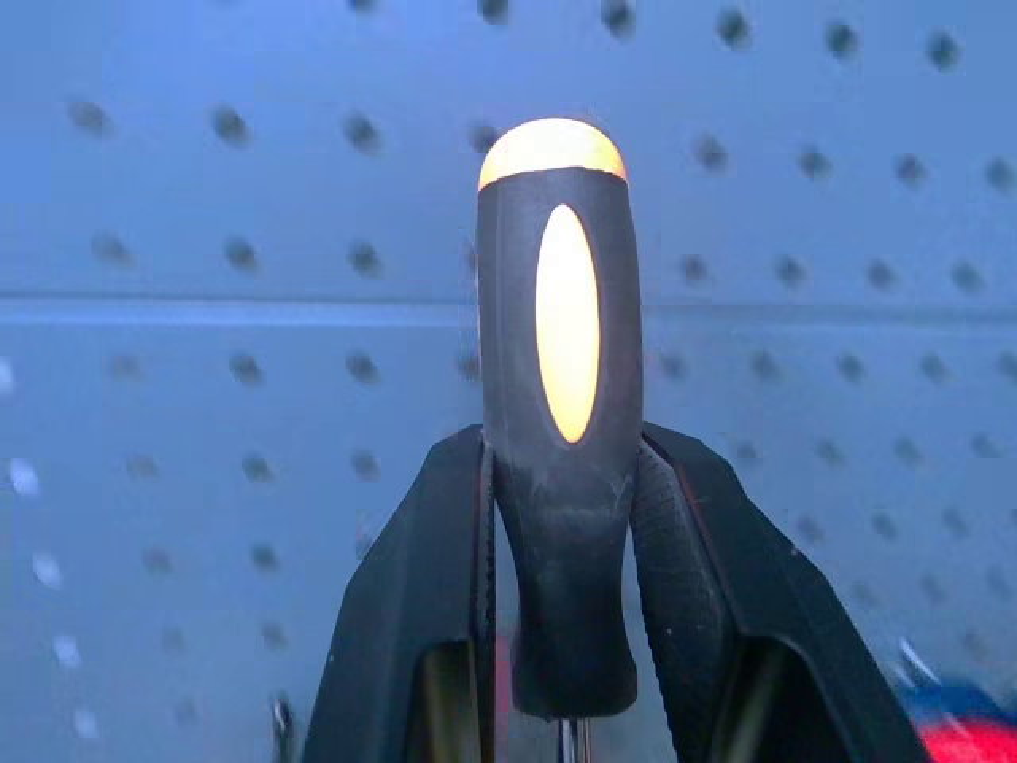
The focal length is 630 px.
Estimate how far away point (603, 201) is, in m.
0.085
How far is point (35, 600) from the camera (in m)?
0.144
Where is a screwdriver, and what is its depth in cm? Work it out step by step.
Location: (556, 237)
Endpoints: (486, 442), (640, 437)
Size in pixels = √((640 - 486)² + (442 - 437)²) = 154 px
Real size ≈ 2.0 cm
Depth = focal length × real size / size in pixels = 630 × 2.0 / 154 = 8.2 cm
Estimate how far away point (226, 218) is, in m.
0.126
